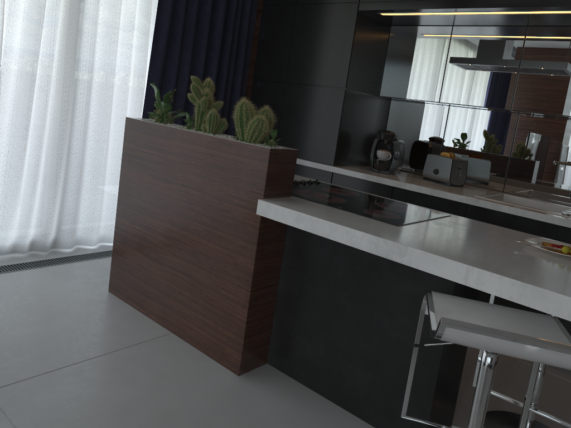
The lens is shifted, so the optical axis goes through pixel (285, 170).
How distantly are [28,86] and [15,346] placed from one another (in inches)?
59.3

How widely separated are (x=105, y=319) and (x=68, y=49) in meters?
1.65

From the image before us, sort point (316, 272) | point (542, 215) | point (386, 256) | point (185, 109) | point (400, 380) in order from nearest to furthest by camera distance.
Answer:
point (386, 256), point (400, 380), point (316, 272), point (542, 215), point (185, 109)

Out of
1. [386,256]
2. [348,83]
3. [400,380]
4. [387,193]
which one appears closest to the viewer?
[386,256]

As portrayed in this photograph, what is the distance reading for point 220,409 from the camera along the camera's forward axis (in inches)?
71.5

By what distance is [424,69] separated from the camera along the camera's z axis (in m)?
3.63

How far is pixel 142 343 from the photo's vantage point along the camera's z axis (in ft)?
7.25

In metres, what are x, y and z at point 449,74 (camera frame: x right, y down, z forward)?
(1.17, -0.68, 3.51)

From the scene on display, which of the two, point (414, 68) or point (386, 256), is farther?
point (414, 68)

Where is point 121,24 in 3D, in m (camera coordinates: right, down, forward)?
(-1.09, -0.97, 3.29)

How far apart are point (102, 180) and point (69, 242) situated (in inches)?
17.8

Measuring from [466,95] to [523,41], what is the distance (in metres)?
0.48

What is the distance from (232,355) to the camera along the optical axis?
2.08 m

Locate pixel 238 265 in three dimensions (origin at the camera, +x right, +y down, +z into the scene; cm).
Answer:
(-19, 40, 205)

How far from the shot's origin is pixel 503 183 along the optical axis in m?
3.46

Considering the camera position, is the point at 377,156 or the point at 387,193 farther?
the point at 377,156

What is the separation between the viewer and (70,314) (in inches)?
93.9

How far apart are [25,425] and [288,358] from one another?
39.3 inches

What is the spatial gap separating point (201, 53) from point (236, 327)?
228 cm

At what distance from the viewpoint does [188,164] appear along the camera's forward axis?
226cm

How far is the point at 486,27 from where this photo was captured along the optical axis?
3344 millimetres

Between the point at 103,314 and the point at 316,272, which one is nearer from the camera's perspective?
the point at 316,272

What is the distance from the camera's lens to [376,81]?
12.5 feet
